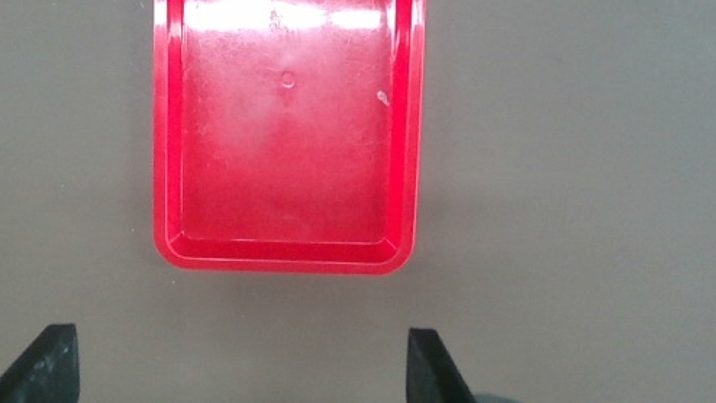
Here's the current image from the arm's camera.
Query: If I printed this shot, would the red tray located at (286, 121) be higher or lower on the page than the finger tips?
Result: higher
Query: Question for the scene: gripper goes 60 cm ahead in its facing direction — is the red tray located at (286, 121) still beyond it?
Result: no
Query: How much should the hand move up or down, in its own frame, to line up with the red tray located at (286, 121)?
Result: up by 2.7 cm
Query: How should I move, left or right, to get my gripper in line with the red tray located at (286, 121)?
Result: right
